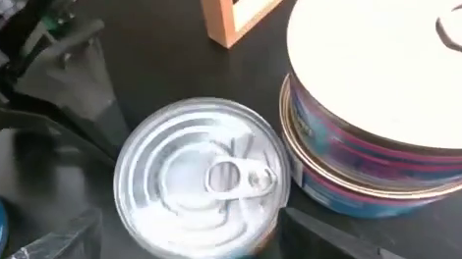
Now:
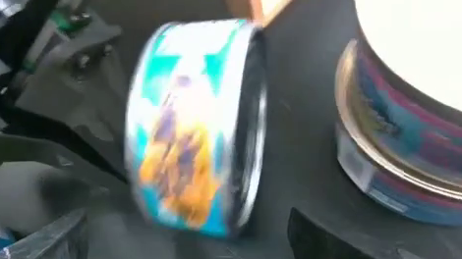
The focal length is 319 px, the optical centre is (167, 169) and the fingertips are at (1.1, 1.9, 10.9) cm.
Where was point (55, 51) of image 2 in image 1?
[44, 52]
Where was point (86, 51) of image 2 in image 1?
[70, 49]
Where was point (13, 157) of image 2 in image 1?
[13, 125]
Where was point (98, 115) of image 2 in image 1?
[80, 97]
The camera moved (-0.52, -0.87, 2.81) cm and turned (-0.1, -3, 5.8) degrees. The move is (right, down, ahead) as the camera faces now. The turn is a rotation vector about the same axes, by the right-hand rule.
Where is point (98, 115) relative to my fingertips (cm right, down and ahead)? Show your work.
In image 1: (80, 97)
Lens distortion: small
Without the rotation = (80, 97) rotated by (0.1, 3, -5.8) degrees = (91, 106)
Shift in y = 106 − 115 = -9 px, too small to triangulate
Depth by eye ≈ 13.2 cm
Right of the camera = (x − centre x) × depth ÷ focal length = (98 − 167) × 13.2 ÷ 319 = -2.9 cm
Down from the camera = (y − centre y) × depth ÷ focal length = (115 − 169) × 13.2 ÷ 319 = -2.2 cm
From the fingertips = (right, down, depth) − fingertips = (-2.9, -2.2, 13.2) − (1.1, 1.9, 10.9) = (-4.0, -4.1, 2.3) cm
Between the fingers? no
